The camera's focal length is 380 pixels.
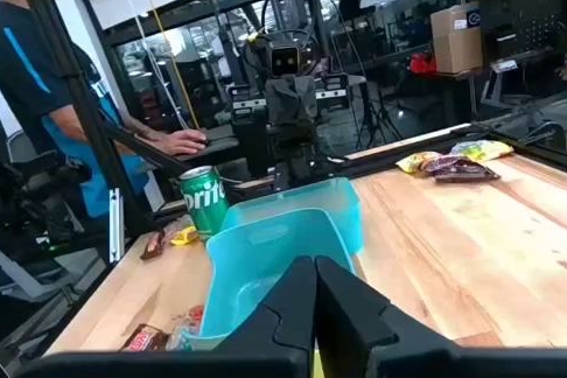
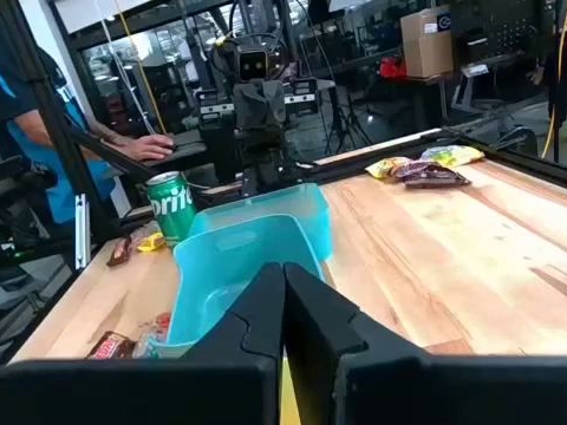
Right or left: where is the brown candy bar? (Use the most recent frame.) left
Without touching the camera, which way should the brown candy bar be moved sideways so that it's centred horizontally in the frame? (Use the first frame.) right
